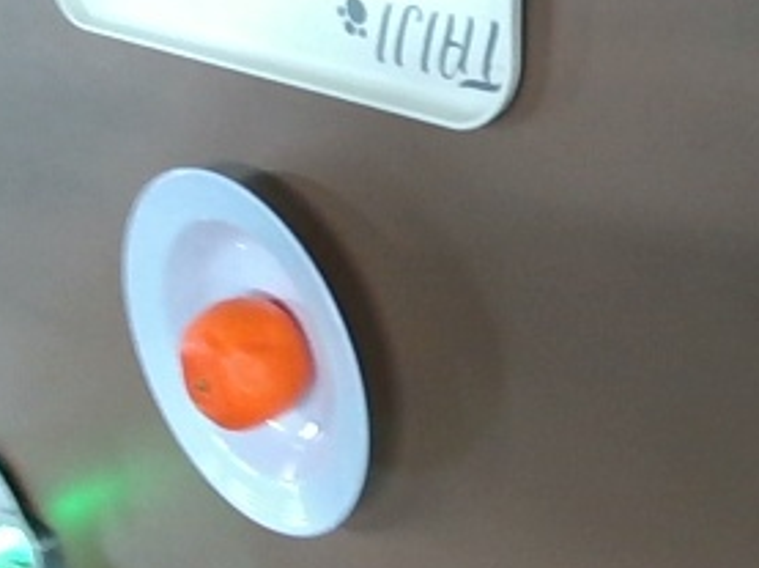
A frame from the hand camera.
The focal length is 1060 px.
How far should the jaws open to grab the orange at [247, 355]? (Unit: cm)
7.1 centimeters
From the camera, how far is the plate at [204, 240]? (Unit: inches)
23.8 inches
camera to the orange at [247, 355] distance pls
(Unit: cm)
56.6 centimeters
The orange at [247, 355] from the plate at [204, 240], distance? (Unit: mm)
81 millimeters
